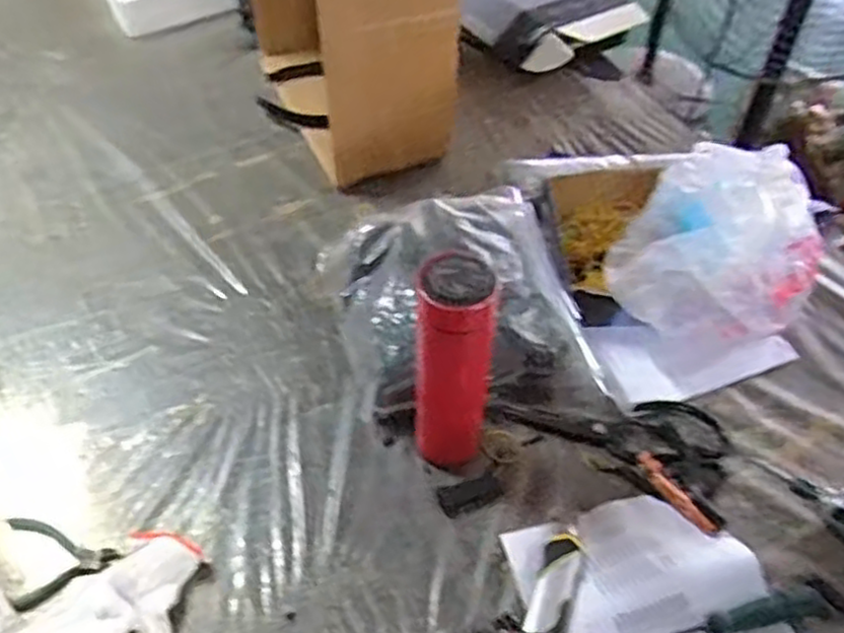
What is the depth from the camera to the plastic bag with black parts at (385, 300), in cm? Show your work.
Opposite edges: (493, 191), (580, 414)
Actual size across the view ≈ 26.3 cm
Apparent size = √((580 - 493)² + (414 - 191)²) = 239 px
Focal length ≈ 760 px
Depth = focal length × actual size / apparent size = 760 × 26.3 / 239 = 83.6 cm
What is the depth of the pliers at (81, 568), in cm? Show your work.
Opposite edges: (10, 603), (121, 552)
Actual size across the view ≈ 11.7 cm
Apparent size = √((121 - 10)² + (603 - 552)²) = 122 px
Depth = focal length × actual size / apparent size = 760 × 11.7 / 122 = 72.9 cm
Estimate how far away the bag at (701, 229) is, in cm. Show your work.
Opposite edges: (610, 250), (823, 250)
Actual size across the view ≈ 21.7 cm
Apparent size = 823 - 610 = 213 px
Depth = focal length × actual size / apparent size = 760 × 21.7 / 213 = 77.4 cm
